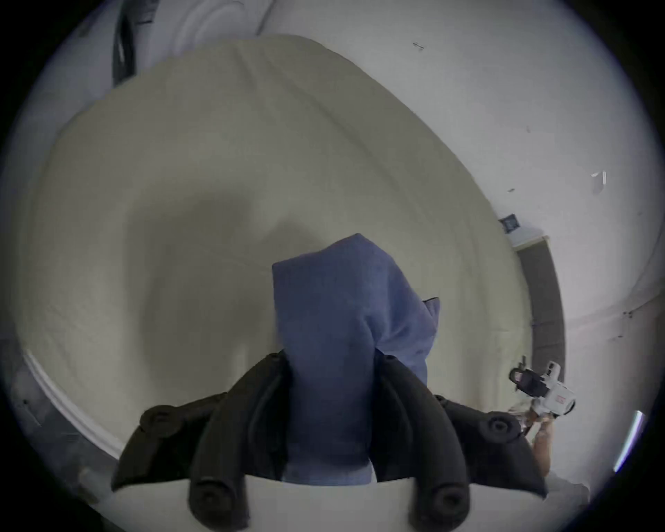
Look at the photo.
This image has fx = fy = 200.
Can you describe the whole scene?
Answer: A gripper with dark fingers holds some cloth in front of a large, pale surface that looks covered in fabric. Pale walls or floor curve around it because of the fisheye view. Near the right edge, part of a person's arm can be seen by a black and white device.
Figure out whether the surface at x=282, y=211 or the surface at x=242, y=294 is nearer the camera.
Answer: The surface at x=242, y=294.
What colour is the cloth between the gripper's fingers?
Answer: It is a muted blue.
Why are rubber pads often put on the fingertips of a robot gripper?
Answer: Rubber adds friction, so the gripper can hold things without them slipping.
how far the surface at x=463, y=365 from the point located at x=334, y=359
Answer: Approximately 33.9 cm.
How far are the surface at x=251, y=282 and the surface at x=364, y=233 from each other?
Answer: Approximately 14.2 cm.
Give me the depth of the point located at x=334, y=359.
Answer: Approximately 8.7 cm.
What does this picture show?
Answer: A black two-fingered gripper is holding a piece of cloth above a broad, pale surface, seen through a wide-angle lens.
